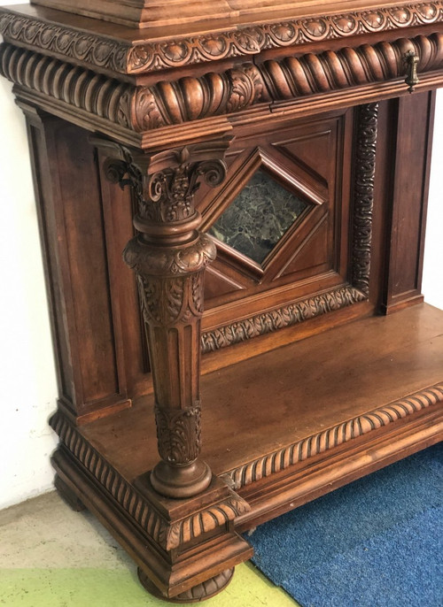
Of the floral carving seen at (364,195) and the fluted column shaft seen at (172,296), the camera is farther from the floral carving.
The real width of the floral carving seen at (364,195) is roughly four centimetres.
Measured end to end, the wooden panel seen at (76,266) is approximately fifty-seven centimetres.
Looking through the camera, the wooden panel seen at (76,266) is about two hundred forty-six centimetres away.
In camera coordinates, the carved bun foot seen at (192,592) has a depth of two hundred thirty-five centimetres.
